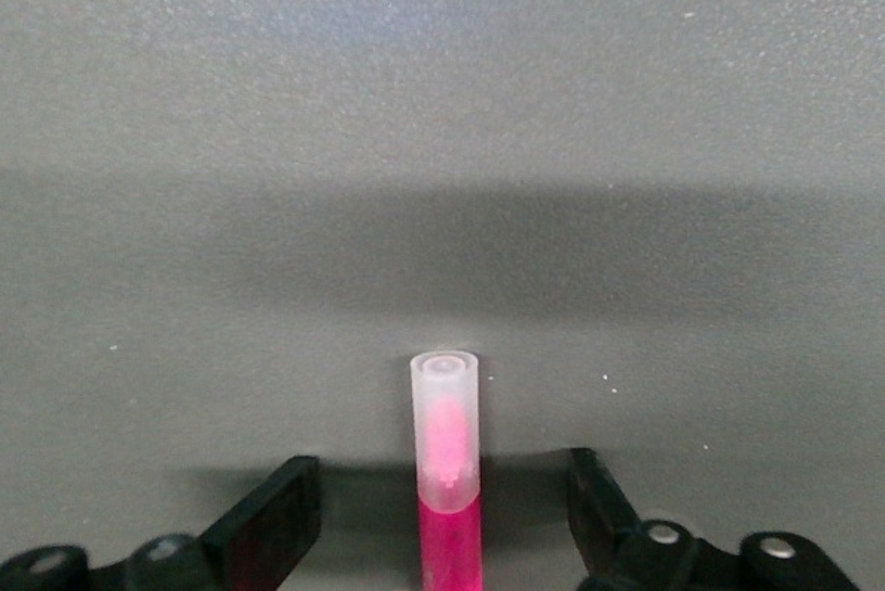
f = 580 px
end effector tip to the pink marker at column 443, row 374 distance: 2 in
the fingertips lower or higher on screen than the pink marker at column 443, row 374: lower
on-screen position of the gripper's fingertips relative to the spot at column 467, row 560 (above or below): above
